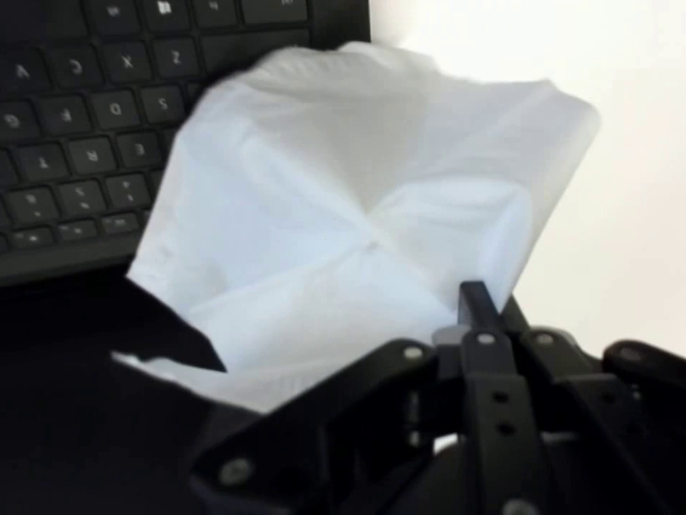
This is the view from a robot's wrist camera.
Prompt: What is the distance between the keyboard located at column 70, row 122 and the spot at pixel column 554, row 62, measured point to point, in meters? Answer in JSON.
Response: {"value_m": 0.243}

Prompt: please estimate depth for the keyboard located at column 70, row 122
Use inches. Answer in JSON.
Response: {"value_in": 9.1}

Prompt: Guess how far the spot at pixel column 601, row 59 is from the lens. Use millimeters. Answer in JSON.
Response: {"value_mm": 291}

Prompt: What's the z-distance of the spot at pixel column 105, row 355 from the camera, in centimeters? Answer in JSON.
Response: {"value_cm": 28.8}

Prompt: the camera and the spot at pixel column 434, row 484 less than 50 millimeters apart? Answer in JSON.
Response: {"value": false}

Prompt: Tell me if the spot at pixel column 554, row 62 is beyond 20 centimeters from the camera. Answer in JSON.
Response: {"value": true}

